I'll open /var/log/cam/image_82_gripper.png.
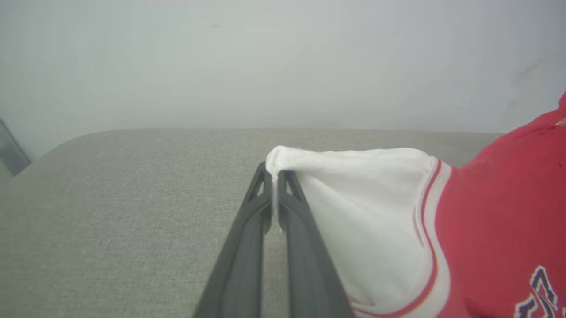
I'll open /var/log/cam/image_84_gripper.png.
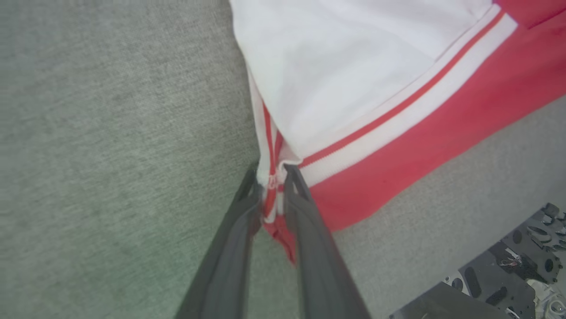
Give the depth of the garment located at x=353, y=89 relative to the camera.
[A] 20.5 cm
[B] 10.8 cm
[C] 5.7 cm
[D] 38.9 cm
[B]

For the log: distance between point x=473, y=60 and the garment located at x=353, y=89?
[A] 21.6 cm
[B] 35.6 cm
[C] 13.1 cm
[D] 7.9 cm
[D]

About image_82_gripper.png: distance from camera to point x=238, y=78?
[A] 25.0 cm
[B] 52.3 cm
[B]

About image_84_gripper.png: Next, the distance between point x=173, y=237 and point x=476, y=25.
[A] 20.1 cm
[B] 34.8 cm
[A]

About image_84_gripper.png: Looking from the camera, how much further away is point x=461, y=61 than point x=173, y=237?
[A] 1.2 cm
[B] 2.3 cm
[B]

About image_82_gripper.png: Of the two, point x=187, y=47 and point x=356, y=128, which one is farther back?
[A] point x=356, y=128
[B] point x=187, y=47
[A]

